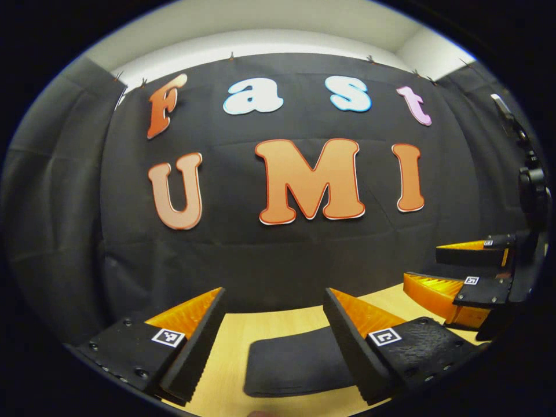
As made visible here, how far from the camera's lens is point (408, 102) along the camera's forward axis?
0.58 meters

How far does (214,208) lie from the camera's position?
61.8cm

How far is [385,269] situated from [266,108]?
2.799 ft

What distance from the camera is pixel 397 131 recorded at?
0.60 meters

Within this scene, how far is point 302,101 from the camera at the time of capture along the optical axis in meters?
0.59

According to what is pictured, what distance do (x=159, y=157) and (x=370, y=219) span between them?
0.85m

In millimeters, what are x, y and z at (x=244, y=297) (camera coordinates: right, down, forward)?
(-126, 389, 626)

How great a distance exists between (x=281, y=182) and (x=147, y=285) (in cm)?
75.9

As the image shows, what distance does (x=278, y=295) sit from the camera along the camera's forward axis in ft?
2.06

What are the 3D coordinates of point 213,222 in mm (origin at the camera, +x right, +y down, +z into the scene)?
(-224, 56, 615)

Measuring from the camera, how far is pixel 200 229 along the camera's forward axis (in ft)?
2.02

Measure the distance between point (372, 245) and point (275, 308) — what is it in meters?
0.47

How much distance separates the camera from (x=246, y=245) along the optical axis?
0.62 m

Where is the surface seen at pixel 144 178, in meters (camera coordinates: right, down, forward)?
(-0.542, -0.142, 0.605)

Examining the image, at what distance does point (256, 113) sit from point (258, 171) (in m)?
0.25

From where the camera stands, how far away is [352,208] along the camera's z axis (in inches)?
23.74

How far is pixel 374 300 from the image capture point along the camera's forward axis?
0.58m

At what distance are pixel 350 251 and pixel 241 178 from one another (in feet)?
1.59
